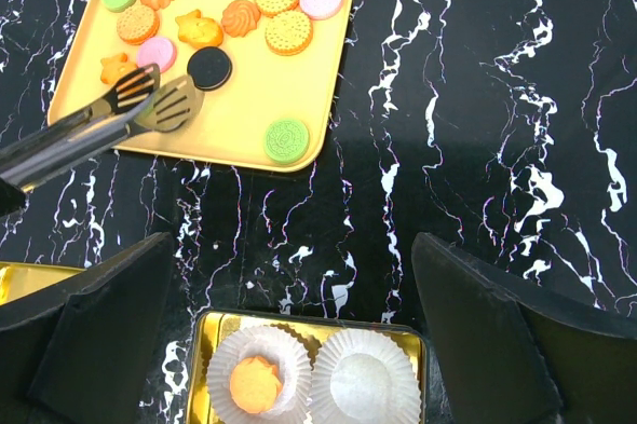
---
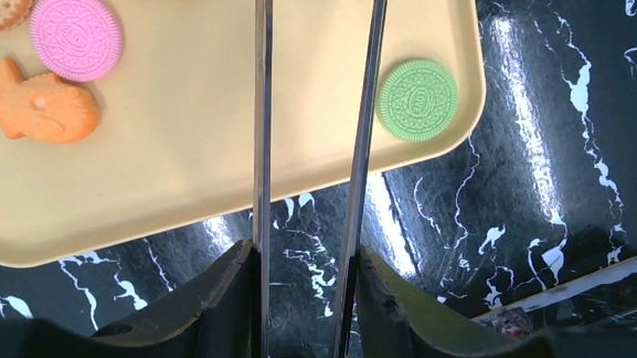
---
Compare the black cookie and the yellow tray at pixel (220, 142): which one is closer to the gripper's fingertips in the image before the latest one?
yellow tray
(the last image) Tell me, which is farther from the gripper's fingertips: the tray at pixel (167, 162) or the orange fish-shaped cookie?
orange fish-shaped cookie
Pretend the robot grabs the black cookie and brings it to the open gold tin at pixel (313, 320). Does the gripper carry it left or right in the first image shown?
right
